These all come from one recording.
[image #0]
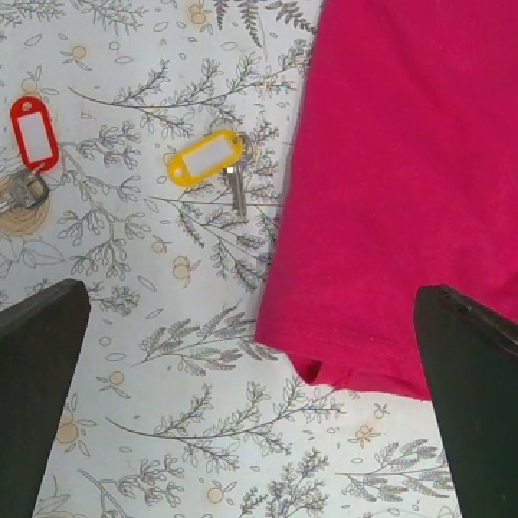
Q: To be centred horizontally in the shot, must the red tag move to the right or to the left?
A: Right.
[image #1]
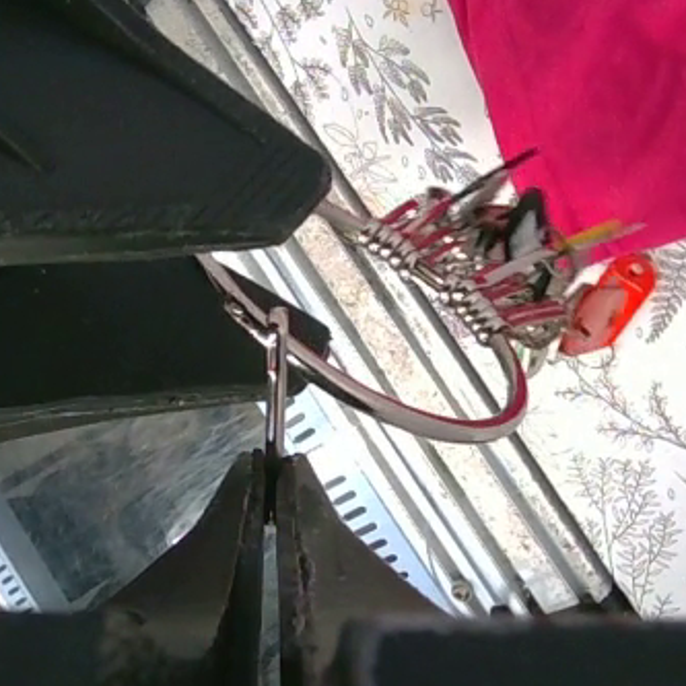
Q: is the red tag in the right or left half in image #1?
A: Right.
